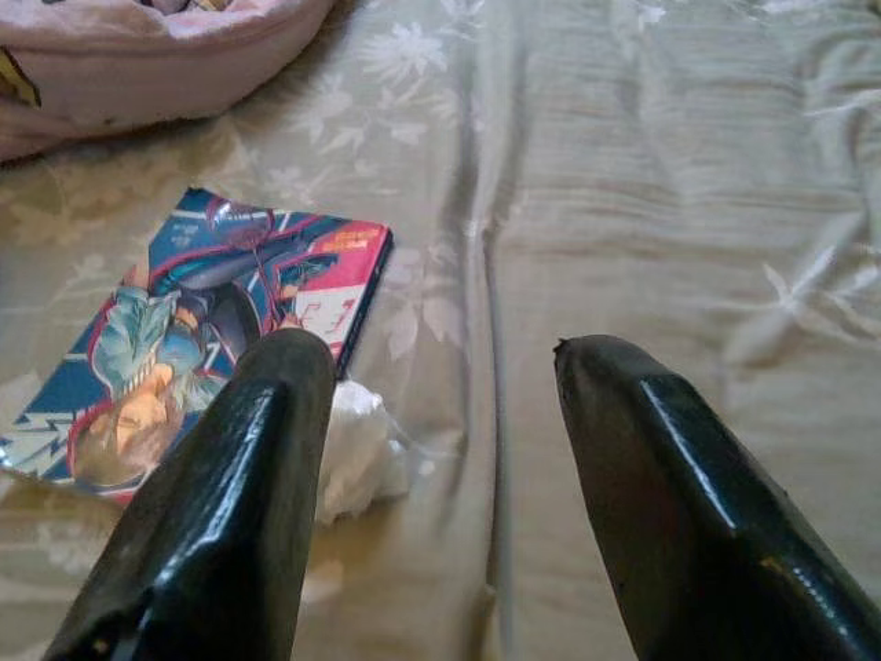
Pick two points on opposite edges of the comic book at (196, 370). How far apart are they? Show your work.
True size ≈ 20.3 cm
Endpoints: (103, 493), (315, 215)
Size in pixels = √((315 - 103)² + (493 - 215)²) = 350 px
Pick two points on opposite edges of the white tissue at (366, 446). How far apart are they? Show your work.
True size ≈ 5.7 cm
Endpoints: (360, 513), (372, 392)
Size in pixels = √((372 - 360)² + (513 - 392)²) = 122 px
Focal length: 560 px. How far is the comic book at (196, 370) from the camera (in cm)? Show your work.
Depth = focal length · true size / size in pixels = 560 · 20.3 / 350 = 32.5 cm
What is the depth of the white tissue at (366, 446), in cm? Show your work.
Depth = focal length · true size / size in pixels = 560 · 5.7 / 122 = 26.2 cm
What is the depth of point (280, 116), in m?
0.445
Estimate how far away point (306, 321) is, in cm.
32.3
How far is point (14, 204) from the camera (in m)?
0.389
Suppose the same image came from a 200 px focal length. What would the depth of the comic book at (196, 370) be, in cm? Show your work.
Depth = focal length · true size / size in pixels = 200 · 20.3 / 350 = 11.6 cm
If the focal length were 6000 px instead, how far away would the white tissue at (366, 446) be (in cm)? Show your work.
Depth = focal length · true size / size in pixels = 6000 · 5.7 / 122 = 280.3 cm
